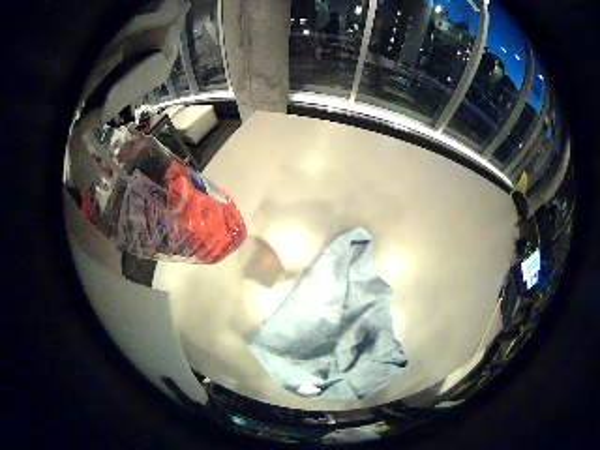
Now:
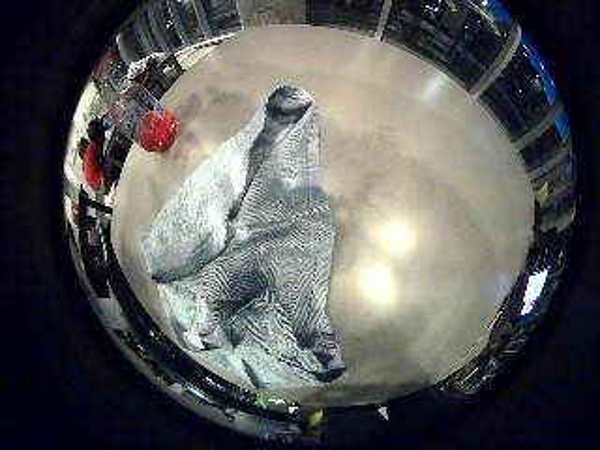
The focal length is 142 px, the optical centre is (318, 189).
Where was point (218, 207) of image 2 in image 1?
[329, 304]
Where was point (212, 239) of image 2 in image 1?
[331, 322]
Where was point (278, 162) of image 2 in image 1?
[360, 272]
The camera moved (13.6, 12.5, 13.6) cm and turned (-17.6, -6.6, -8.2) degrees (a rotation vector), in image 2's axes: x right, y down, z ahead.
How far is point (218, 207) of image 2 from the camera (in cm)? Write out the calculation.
Same point in image 1: (329, 304)
Lens distortion: too large to triangulate
Estimated depth ≈ 13.9 cm
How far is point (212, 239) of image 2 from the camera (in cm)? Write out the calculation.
Same point in image 1: (331, 322)
Lens distortion: too large to triangulate
Estimated depth ≈ 12.8 cm
